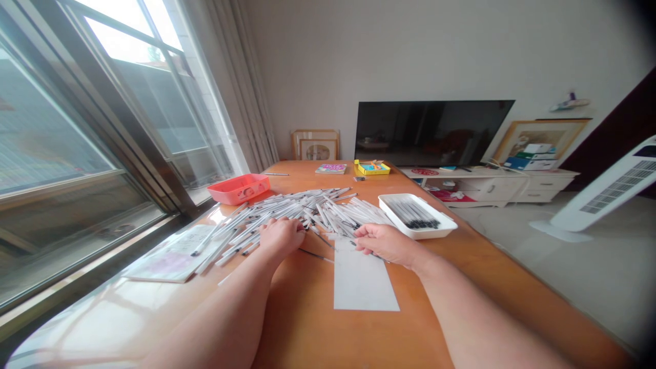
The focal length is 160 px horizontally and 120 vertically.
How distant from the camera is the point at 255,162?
123.7 centimetres

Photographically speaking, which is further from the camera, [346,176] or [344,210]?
[346,176]

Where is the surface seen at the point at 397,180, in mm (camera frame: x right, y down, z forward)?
(345, -62, 824)

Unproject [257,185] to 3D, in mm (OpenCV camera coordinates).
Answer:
(-285, -18, 650)

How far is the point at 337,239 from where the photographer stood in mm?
404

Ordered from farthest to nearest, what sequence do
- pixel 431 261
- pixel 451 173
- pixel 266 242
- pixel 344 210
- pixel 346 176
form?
pixel 451 173 → pixel 346 176 → pixel 344 210 → pixel 266 242 → pixel 431 261

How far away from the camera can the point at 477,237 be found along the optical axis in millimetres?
411

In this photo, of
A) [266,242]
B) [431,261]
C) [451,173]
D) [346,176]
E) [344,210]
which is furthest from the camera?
[451,173]

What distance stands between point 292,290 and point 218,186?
0.570 meters

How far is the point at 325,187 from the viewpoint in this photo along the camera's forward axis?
0.736 meters

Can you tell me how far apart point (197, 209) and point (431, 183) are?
7.216 feet

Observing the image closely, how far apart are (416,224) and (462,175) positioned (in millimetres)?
1687

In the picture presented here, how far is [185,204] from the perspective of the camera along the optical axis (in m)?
0.926

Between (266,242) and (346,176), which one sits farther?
(346,176)

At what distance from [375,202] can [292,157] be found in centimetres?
141.9

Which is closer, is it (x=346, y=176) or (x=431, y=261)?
(x=431, y=261)

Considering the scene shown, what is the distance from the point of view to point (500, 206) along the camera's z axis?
182.8 centimetres

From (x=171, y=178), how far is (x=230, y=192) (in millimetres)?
553

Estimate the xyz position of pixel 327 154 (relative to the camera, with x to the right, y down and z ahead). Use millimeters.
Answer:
(-26, -481, 1707)

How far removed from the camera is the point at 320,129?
170.3 cm

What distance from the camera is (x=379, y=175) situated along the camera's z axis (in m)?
0.870

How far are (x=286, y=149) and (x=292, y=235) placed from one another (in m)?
1.650

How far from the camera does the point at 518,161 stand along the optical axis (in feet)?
5.949
